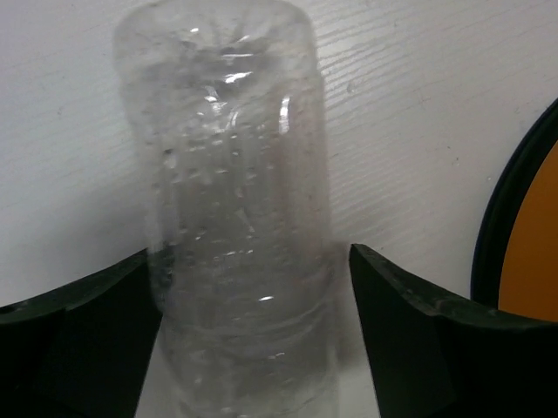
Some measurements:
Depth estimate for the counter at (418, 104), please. Roughly 14.6 cm from the viewpoint.
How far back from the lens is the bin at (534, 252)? Depth: 15.7 cm.
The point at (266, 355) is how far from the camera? Looks like 15.9 cm.
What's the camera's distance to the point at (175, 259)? 14.3 cm, roughly.
